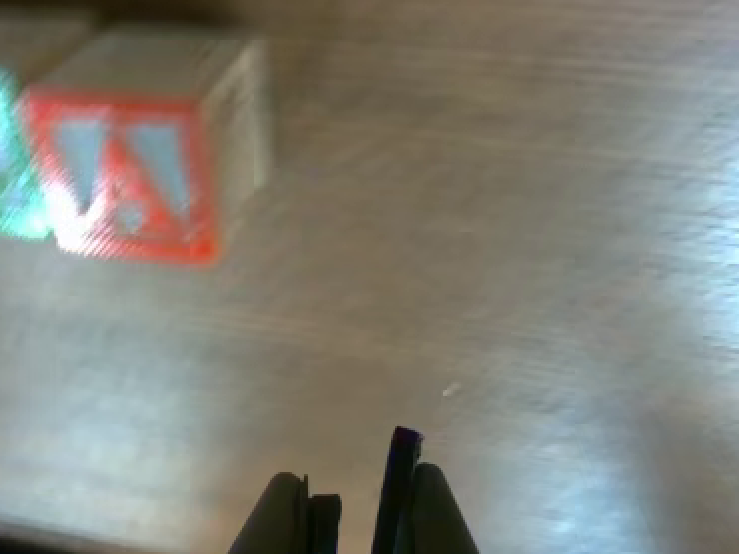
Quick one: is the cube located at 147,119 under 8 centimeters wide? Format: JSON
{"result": true}

